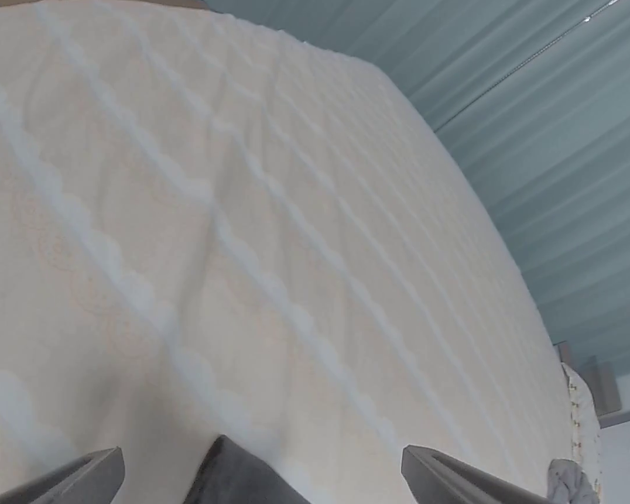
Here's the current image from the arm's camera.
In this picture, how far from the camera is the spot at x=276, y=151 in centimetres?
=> approx. 28.3 centimeters
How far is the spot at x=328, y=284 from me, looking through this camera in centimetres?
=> approx. 23.8 centimeters
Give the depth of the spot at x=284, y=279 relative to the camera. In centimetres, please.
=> approx. 20.7 centimeters
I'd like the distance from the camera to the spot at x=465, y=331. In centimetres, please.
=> approx. 40.6 centimeters
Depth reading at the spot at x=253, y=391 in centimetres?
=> approx. 15.0 centimeters
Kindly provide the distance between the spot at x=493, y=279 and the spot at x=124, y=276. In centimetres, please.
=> approx. 75.4 centimeters
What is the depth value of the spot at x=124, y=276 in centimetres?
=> approx. 13.2 centimeters
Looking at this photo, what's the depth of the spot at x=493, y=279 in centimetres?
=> approx. 68.0 centimeters
